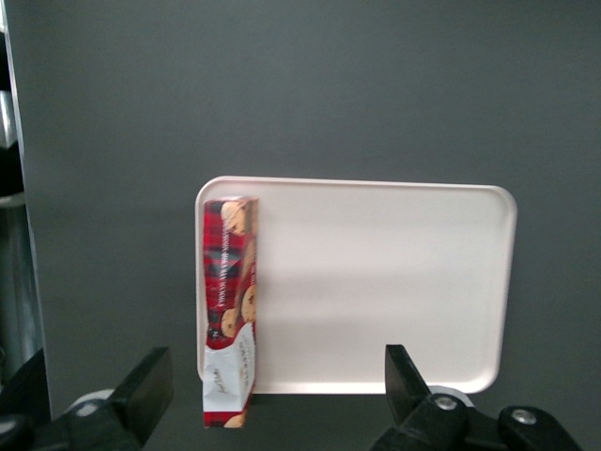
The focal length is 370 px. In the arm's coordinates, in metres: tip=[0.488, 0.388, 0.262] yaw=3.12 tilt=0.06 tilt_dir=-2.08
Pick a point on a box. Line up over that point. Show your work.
Box: at (230, 302)
Going straight down, the gripper lands at: (285, 249)
Offset right in the picture ≈ -0.050 m
Offset up in the picture ≈ -0.034 m
Picture right, in the arm's axes = (cos(yaw), sin(yaw)) = (cos(3.12), sin(3.12)) = (-1.000, 0.022)
Picture up, in the arm's axes = (-sin(yaw), cos(yaw)) = (-0.022, -1.000)
Move = offset right × picture right + offset up × picture up = -0.050 × (-1.000, 0.022) + (-0.034) × (-0.022, -1.000) = (0.051, 0.033) m
Goal = tip + move = (0.488, 0.388) + (0.051, 0.033) = (0.539, 0.421) m
Distance to move = √(0.051² + 0.033²) = 0.061 m
Lined up before moving (within 0.02 m)? 0.061 ≥ 0.02, so no
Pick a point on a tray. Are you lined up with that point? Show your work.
Tray: at (377, 282)
Going straight down, the gripper lands at: (285, 249)
Offset right in the picture ≈ 0.108 m
Offset up in the picture ≈ -0.042 m
Picture right, in the arm's axes = (cos(yaw), sin(yaw)) = (cos(3.12), sin(3.12)) = (-1.000, 0.022)
Picture up, in the arm's axes = (-sin(yaw), cos(yaw)) = (-0.022, -1.000)
Move = offset right × picture right + offset up × picture up = 0.108 × (-1.000, 0.022) + (-0.042) × (-0.022, -1.000) = (-0.107, 0.044) m
Goal = tip + move = (0.488, 0.388) + (-0.107, 0.044) = (0.381, 0.432) m
Distance to move = √((-0.107)² + 0.044²) = 0.116 m
Lined up (within 0.02 m)? 0.116 ≥ 0.02, so no
